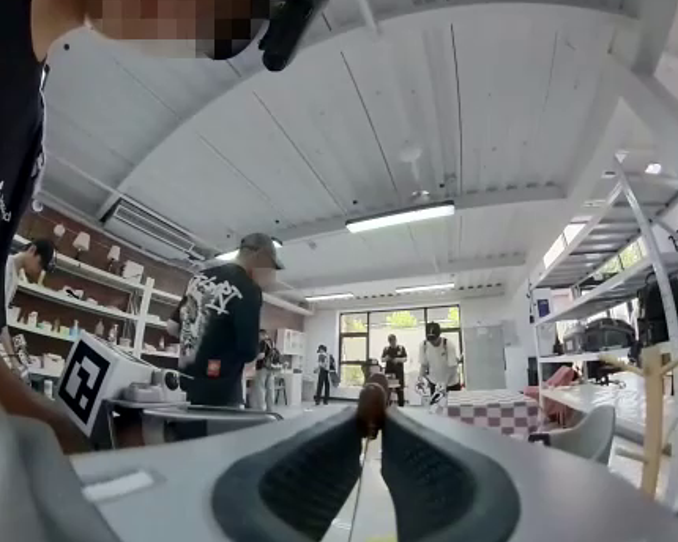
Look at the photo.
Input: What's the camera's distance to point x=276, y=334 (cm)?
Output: 587.5 centimetres
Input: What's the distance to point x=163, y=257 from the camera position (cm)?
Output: 387.1 centimetres
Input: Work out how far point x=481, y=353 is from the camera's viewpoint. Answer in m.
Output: 4.754 metres
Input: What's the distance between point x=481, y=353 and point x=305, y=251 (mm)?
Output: 4569 millimetres
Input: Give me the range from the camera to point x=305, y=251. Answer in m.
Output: 4.236 metres
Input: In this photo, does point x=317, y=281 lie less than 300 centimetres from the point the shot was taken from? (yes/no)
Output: No
